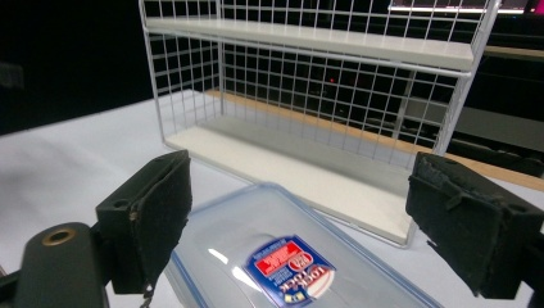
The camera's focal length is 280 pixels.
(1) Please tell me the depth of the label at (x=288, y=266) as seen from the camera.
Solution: Roughly 19.1 cm
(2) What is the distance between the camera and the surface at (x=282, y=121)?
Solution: Roughly 58.3 cm
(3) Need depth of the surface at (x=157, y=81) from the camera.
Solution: Roughly 76.5 cm
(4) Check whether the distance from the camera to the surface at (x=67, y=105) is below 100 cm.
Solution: Yes
